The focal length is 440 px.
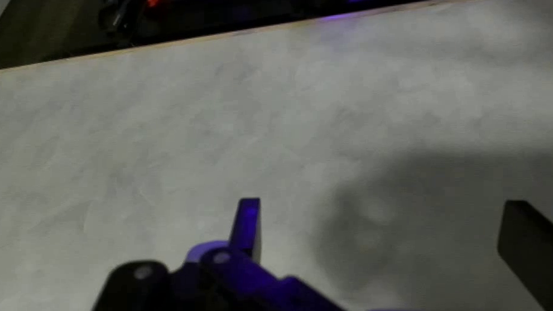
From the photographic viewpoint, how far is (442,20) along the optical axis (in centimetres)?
36.6

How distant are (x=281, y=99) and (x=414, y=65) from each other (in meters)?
0.118

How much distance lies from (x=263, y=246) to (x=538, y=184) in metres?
0.193

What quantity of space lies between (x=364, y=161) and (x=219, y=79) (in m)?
0.185

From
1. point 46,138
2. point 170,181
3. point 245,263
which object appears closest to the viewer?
point 245,263

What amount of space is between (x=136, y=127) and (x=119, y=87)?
76 mm

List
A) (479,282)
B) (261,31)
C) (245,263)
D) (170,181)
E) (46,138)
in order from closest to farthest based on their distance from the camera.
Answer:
(245,263) < (479,282) < (170,181) < (261,31) < (46,138)

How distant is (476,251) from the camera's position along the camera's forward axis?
10.56 inches

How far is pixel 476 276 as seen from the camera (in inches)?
10.29

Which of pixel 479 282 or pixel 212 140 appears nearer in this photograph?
pixel 479 282

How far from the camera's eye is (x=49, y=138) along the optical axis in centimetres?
52.2

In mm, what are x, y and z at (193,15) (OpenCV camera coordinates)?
(-104, -175, 566)

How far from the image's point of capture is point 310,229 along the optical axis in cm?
32.3

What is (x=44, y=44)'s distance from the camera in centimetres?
236.5

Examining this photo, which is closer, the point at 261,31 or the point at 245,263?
the point at 245,263

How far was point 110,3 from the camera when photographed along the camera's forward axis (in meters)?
0.638

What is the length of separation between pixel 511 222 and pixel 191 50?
0.406m

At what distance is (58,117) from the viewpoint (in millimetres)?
537

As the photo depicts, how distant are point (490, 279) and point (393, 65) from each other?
0.187 metres

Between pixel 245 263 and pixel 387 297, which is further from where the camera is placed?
pixel 387 297

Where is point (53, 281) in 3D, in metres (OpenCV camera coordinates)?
(-0.201, 0.114, 0.409)

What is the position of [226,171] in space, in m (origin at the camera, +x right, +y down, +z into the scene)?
(-0.043, 0.014, 0.384)

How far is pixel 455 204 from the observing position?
0.288 meters
